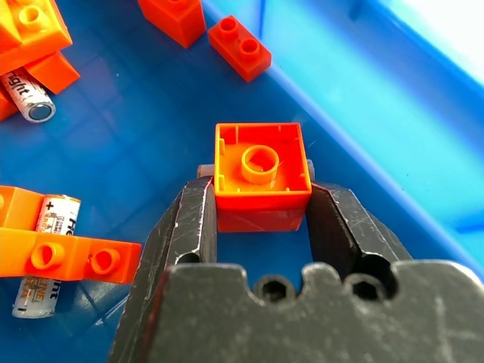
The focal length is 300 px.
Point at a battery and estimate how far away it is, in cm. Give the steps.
Position in the image: (34, 103)
Opposite edges: (15, 103), (41, 87)
Size in pixels = √((41 - 15)² + (103 - 87)²) = 31 px
Actual size ≈ 1.3 cm
Depth = focal length × actual size / size in pixels = 300 × 1.3 / 31 = 12.6 cm
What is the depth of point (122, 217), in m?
0.127
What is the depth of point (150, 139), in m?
0.137
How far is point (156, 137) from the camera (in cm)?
13.7
